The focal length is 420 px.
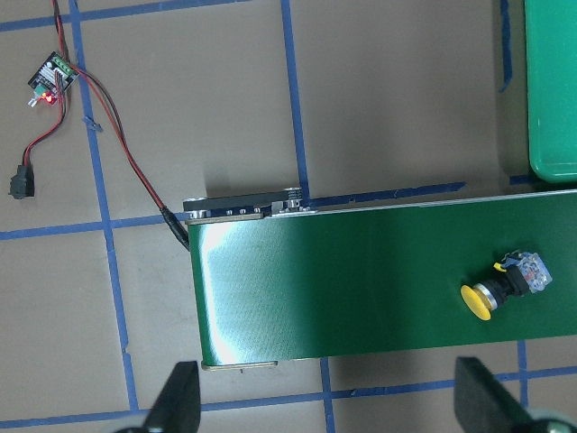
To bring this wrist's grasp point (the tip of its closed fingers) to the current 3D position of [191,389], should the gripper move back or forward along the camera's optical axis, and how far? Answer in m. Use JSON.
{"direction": "back", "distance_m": 0.025}

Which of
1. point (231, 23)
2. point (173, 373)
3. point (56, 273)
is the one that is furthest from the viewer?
point (56, 273)

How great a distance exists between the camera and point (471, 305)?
0.421 m

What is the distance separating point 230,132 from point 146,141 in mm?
99

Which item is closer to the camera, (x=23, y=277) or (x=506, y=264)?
(x=506, y=264)

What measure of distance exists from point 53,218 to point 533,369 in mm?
608

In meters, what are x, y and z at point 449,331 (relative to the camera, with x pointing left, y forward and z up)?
(-0.163, 0.429, -0.116)

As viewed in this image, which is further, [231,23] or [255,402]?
[255,402]

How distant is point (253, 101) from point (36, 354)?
16.05 inches

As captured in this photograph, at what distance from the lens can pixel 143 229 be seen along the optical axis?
498 mm

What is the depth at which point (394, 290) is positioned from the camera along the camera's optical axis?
0.425m

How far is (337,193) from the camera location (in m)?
0.491

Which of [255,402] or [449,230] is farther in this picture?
[255,402]

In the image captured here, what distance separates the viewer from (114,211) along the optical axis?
1.628 feet

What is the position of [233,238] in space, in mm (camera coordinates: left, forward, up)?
(58, 422, -21)

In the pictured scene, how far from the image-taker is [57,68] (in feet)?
1.545

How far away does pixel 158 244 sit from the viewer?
50.0 centimetres

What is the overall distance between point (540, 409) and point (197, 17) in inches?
24.54

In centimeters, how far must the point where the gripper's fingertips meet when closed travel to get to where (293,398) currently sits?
39.3

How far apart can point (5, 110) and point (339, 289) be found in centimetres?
43.4

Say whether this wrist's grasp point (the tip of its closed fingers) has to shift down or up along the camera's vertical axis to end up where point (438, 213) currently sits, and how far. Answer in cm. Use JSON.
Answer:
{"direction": "up", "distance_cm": 6.2}

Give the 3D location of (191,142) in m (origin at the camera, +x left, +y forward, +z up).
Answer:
(0.116, 0.487, 0.089)

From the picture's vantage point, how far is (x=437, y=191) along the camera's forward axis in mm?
490

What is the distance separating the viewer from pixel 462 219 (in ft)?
1.370

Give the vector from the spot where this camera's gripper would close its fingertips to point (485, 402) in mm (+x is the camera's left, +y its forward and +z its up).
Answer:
(-44, -40, 4)

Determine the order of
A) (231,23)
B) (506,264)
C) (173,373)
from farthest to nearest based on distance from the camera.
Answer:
(231,23), (506,264), (173,373)

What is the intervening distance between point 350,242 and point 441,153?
0.543 ft
